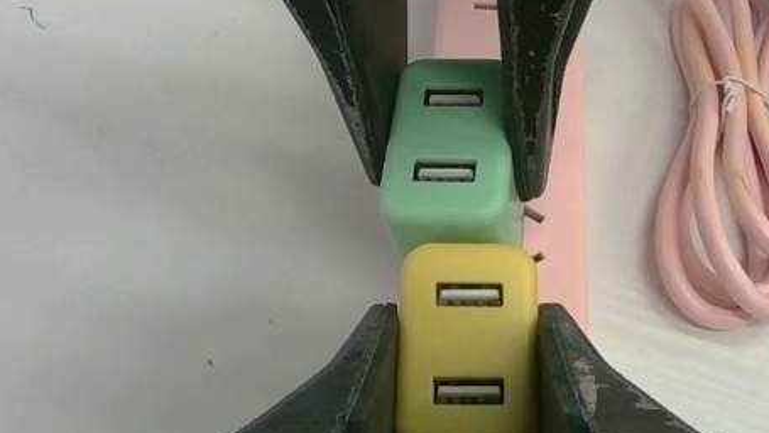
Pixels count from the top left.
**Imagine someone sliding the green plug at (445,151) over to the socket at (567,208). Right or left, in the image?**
Right

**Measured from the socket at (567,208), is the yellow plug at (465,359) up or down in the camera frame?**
Down

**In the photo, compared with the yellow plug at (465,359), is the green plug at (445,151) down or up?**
Up

